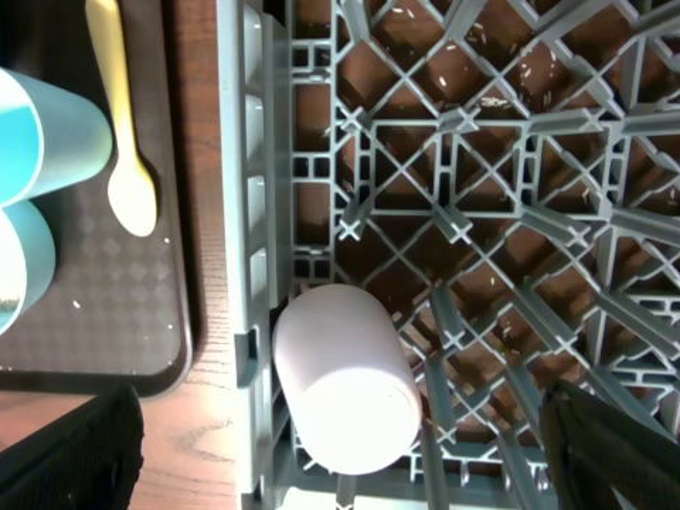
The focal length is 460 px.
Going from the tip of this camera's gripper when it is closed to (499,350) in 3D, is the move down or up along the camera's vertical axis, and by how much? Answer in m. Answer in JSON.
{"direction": "down", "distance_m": 0.031}

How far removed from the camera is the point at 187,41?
0.297 meters

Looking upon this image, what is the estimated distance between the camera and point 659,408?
1.021 feet

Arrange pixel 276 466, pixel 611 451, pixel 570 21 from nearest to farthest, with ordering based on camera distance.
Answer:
pixel 611 451 < pixel 570 21 < pixel 276 466

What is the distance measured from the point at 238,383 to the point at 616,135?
25.6 centimetres

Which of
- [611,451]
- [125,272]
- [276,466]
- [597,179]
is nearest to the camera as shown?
[611,451]

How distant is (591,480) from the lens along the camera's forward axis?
0.269ft

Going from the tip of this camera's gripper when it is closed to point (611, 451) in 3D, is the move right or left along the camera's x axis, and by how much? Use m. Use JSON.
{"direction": "right", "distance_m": 0.045}

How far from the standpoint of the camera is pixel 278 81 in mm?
260

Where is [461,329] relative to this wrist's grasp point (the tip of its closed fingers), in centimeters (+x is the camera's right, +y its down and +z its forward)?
(6.2, 0.2, 13.3)

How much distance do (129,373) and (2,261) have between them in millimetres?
125

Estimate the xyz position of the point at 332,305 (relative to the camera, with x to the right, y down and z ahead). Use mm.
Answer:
(-4, 27, 251)

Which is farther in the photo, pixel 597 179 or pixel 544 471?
pixel 544 471

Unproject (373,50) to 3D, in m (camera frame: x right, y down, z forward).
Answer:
(0.020, -0.126, 0.281)

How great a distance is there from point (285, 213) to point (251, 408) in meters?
0.118

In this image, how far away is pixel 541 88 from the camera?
10.94 inches

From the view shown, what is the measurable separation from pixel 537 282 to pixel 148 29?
0.300m

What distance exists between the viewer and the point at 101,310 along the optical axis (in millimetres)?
346

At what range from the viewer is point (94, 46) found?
298 mm

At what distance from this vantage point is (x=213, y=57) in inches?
11.72

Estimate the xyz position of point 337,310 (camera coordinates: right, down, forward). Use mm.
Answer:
(-1, 30, 244)

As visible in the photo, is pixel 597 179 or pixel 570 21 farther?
pixel 597 179

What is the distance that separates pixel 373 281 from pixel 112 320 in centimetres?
20.1

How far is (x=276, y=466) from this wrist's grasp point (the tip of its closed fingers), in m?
0.243

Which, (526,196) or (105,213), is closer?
(526,196)

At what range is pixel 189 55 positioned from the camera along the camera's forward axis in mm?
299

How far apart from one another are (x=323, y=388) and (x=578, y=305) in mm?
200
